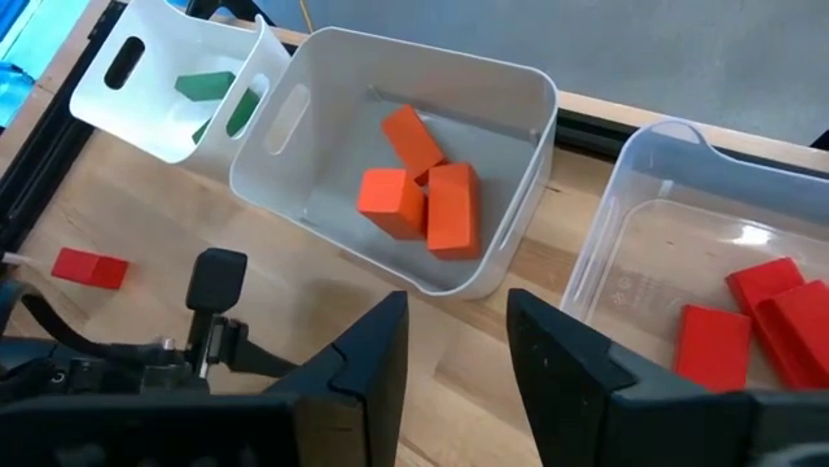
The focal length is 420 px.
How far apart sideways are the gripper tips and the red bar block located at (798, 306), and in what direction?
right 6.8 inches
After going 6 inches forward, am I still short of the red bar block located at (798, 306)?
nope
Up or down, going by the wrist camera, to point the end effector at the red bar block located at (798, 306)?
down
